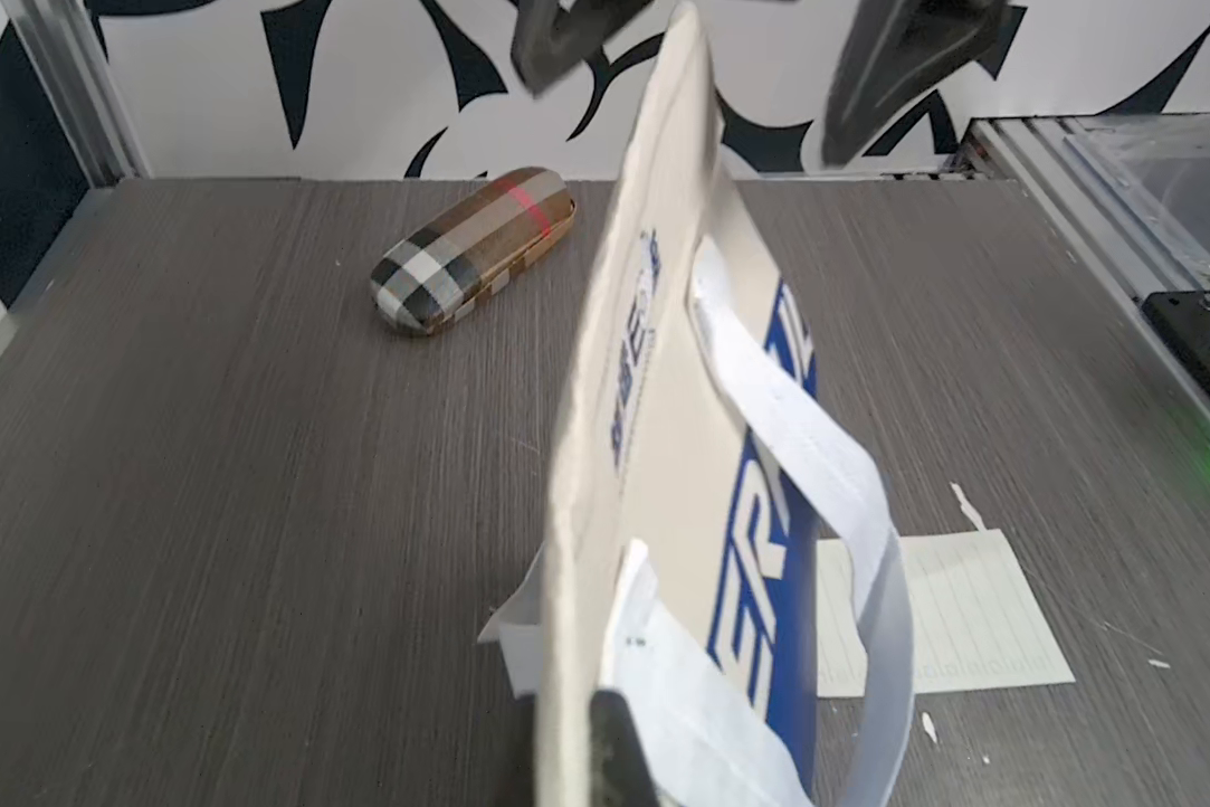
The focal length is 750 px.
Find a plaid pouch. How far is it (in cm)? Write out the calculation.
Location: (456, 263)
Endpoints: (447, 210), (500, 290)
Apparent size = √((500 − 447)² + (290 − 210)²) = 96 px
True size ≈ 6.0 cm
Depth = focal length × true size / apparent size = 750 × 6.0 / 96 = 46.9 cm
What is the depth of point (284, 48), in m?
0.566
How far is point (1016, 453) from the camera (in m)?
0.421
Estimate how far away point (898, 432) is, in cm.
43.1
